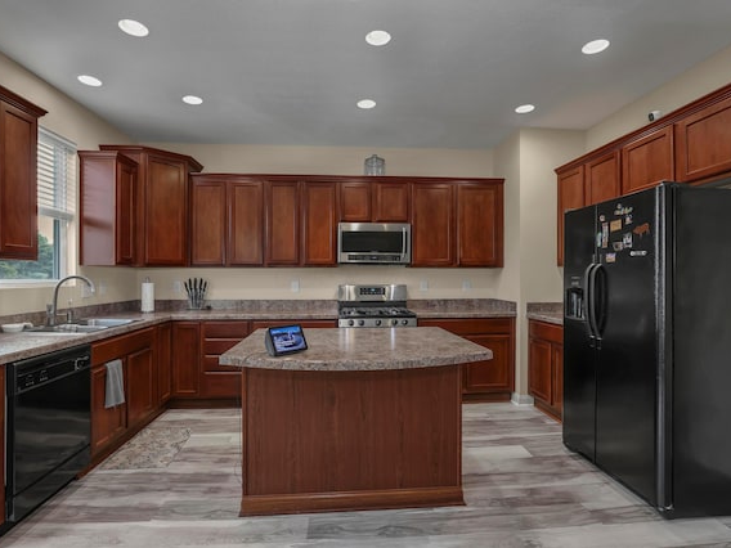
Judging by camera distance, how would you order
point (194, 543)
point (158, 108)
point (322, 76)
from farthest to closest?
point (158, 108) > point (322, 76) > point (194, 543)

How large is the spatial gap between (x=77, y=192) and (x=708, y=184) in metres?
4.87

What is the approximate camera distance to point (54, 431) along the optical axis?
2279 millimetres

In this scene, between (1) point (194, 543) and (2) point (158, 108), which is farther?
(2) point (158, 108)

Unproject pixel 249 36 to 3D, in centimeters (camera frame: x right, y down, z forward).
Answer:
(-75, -152, 258)

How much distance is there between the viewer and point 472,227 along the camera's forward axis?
4.61 m

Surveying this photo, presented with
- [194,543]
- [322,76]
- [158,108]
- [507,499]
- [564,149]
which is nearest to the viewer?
[194,543]

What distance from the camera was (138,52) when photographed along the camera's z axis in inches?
107

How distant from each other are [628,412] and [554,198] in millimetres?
2500

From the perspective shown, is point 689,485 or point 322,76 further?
point 322,76

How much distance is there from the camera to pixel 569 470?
2781 mm

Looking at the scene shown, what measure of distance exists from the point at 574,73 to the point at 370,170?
2171 mm

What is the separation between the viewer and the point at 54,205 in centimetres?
331

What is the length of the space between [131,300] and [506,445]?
4.04 meters

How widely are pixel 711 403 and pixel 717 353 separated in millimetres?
273

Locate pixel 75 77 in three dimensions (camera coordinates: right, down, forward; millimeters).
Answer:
(-2245, -1518, 3078)

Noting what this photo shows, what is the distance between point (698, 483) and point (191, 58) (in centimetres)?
404

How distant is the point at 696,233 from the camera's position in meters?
2.21

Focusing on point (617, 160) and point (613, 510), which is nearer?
point (613, 510)

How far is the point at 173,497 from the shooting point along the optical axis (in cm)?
239

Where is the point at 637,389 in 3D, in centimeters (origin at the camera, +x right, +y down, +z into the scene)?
(155, 66, 235)

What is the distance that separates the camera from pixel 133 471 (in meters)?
2.71

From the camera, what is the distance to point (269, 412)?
7.05 ft
